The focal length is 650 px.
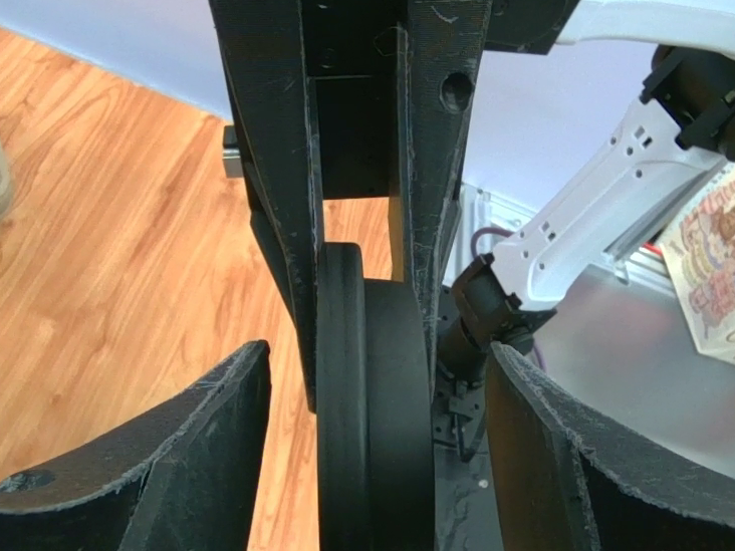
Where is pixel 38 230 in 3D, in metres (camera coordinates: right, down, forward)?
(-0.302, -0.041, 0.602)

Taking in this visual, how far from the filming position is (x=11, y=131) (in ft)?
2.167

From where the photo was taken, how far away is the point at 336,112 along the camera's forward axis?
172 millimetres

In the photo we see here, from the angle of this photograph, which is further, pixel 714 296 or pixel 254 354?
pixel 714 296

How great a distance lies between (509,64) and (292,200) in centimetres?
69.2

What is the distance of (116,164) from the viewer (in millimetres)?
688

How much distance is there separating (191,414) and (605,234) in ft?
1.563

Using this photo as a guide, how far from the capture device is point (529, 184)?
3.001 feet

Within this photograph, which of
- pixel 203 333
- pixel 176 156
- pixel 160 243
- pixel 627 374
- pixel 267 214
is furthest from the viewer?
pixel 627 374

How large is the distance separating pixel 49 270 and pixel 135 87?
29.1 cm

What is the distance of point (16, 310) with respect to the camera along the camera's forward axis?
54.7 centimetres

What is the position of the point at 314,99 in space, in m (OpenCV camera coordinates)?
(-0.013, -0.045, 0.166)

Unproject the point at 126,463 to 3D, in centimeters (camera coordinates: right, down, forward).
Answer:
(-2.9, 2.3, 7.9)

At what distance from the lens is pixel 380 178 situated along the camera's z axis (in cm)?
18.8

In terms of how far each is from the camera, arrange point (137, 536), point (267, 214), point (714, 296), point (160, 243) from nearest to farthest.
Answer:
point (137, 536) < point (267, 214) < point (160, 243) < point (714, 296)

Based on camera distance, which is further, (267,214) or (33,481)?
(267,214)

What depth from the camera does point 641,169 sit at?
473mm

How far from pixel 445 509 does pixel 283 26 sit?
0.516 metres

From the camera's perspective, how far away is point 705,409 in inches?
31.96

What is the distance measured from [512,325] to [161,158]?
1.375 ft

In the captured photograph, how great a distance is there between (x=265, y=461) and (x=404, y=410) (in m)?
0.459

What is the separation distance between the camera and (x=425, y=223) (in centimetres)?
16.4

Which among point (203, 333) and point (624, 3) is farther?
point (203, 333)
